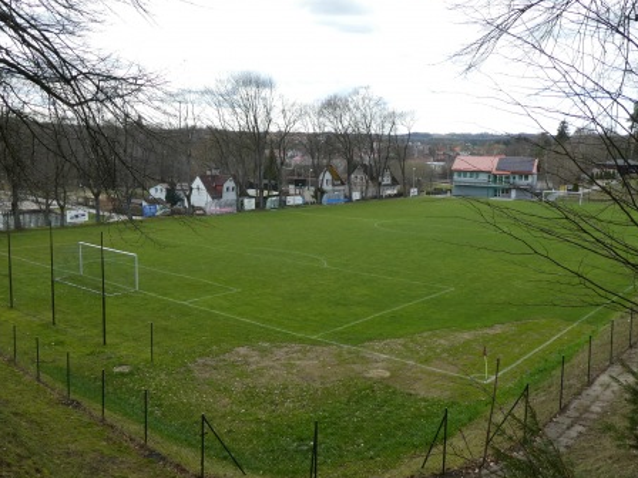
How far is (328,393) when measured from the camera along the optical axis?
16720 millimetres

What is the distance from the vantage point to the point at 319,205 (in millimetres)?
77207

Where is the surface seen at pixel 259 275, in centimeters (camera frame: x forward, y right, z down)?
(3310, -316, 194)

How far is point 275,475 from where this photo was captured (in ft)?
40.6

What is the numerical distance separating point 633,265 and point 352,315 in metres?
21.9

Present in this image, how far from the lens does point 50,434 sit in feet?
41.9

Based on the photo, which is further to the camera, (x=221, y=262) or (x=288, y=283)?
(x=221, y=262)

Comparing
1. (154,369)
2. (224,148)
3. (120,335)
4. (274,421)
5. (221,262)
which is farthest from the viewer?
(224,148)

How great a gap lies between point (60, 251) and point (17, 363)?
21464 mm

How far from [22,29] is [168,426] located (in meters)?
10.9

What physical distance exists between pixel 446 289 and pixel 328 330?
9.19m

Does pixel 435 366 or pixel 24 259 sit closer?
pixel 435 366

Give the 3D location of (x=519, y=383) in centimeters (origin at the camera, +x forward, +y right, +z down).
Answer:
(1719, 557, 402)

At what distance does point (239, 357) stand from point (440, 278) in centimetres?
1579

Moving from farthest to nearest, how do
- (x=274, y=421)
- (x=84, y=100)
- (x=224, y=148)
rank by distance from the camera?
(x=224, y=148), (x=274, y=421), (x=84, y=100)

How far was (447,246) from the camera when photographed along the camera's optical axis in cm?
4294

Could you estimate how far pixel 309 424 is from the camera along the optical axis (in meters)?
14.7

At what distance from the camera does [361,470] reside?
1255 cm

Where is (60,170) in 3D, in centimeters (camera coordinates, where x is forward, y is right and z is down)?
(760, -318, -85)

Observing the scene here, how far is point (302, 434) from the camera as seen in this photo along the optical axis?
14.1 meters

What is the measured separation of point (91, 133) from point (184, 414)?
34.2 ft

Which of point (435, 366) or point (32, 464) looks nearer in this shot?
point (32, 464)

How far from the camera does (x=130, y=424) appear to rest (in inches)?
565
